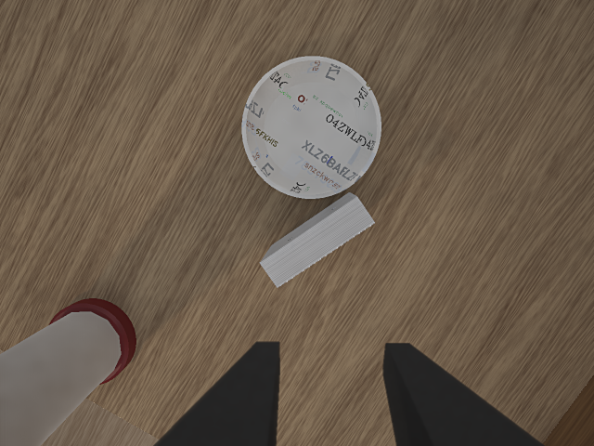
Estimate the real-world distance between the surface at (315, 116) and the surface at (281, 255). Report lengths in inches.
Roughly 5.8 in
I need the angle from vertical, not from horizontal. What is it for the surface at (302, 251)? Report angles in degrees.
Roughly 90°
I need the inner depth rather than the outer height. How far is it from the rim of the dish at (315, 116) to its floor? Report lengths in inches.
Roughly 1.0 in
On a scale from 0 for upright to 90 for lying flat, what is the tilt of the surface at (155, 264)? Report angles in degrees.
Roughly 90°
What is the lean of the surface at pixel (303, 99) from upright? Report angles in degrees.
Roughly 90°
